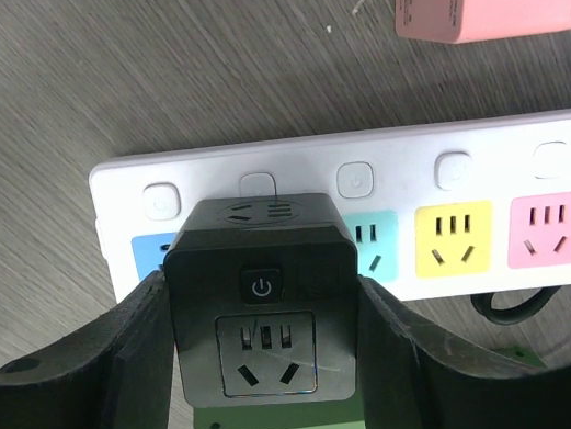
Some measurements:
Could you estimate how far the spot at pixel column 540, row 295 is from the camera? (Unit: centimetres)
26.2 centimetres.
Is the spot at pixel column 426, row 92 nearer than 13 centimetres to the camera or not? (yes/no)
No.
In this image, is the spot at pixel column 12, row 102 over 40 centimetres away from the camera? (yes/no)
No.
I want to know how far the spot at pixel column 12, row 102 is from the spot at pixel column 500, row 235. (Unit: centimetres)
22.5 centimetres.
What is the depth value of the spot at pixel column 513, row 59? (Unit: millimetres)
226 millimetres.
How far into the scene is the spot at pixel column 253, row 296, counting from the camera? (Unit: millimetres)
132 millimetres.
